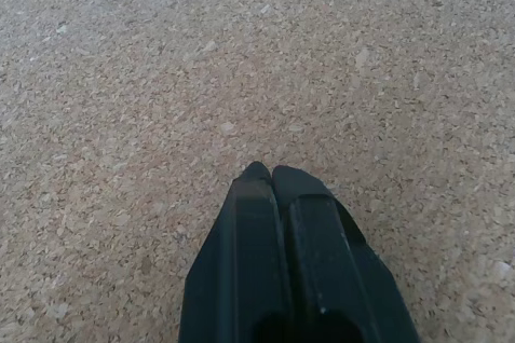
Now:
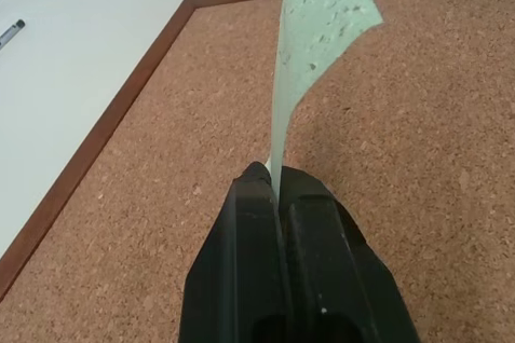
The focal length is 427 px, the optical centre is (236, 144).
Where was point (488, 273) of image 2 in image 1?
[355, 152]
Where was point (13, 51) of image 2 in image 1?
out of view
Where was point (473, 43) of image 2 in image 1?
out of view
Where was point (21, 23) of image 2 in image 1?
out of view
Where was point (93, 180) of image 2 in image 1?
out of view
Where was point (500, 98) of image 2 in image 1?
out of view
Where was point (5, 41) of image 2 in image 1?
out of view
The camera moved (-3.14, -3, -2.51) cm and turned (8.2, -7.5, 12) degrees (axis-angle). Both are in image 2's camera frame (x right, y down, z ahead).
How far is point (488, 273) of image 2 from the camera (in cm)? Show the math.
In image 1: (355, 152)
Lens distortion: small
With the camera's turn undone = (355, 152) rotated by (-8.2, 7.5, -12) degrees = (425, 183)
Disparity in y = 183 − 273 = -90 px
Pixels from centre = 183 − 144 = 39 px
Depth = (focal length × move down − pixels from centre × move ahead) / disparity = (427 × (-3) − 39 × (-2.51)) / (-90) = (-1281 − (-97.89)) / (-90) = -1183.11 / (-90) = 13.1 cm
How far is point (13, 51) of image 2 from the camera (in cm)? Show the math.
In image 1: out of view, so can't triangulate
Estimated depth ≈ 44.2 cm
